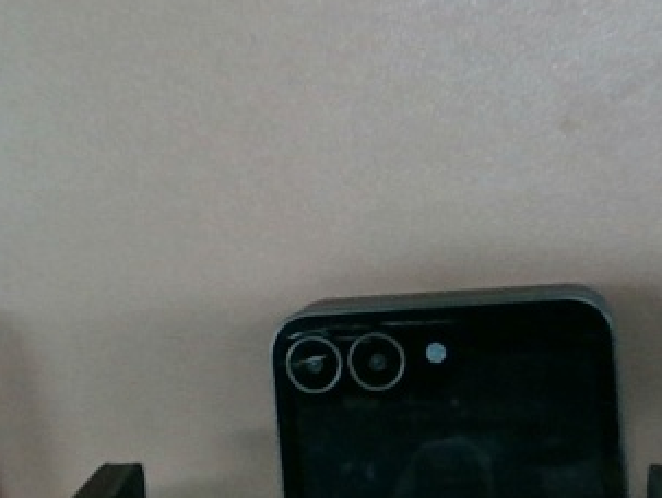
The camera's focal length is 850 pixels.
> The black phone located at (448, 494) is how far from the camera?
Approximately 0.175 meters
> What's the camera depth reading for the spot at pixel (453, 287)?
Approximately 0.186 meters
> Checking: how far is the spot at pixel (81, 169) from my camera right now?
Approximately 0.205 meters
